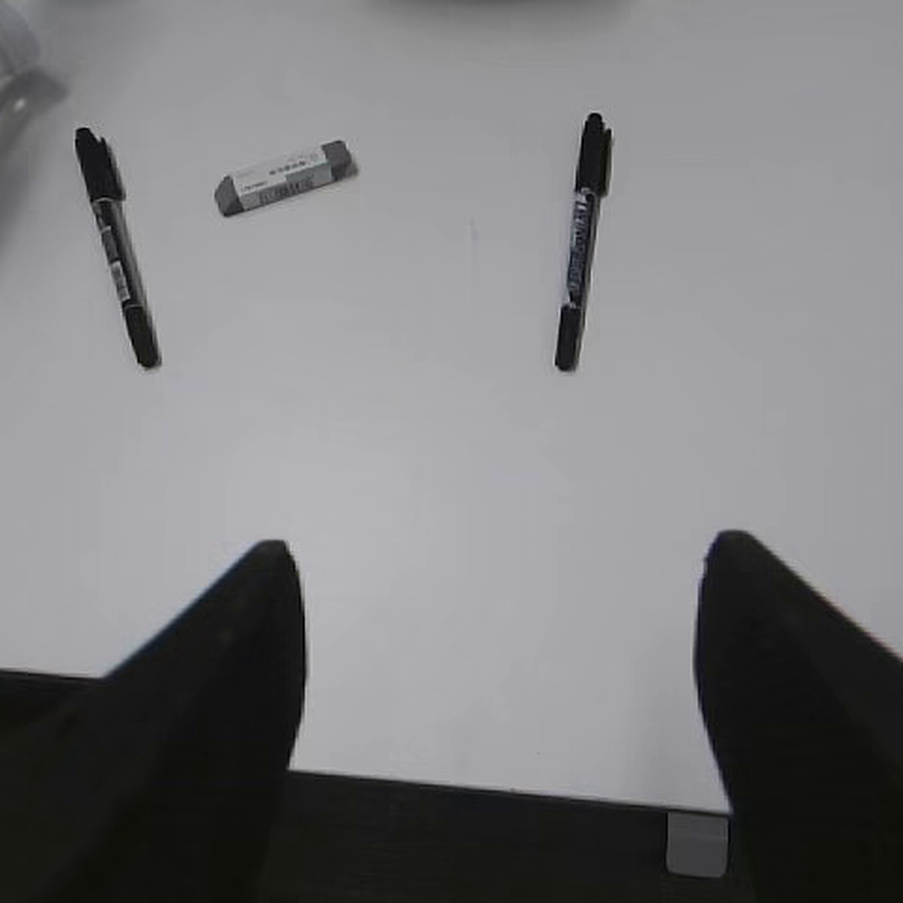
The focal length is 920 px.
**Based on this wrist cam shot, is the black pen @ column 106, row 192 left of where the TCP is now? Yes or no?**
Yes.

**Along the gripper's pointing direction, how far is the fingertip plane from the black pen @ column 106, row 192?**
33.4 centimeters.

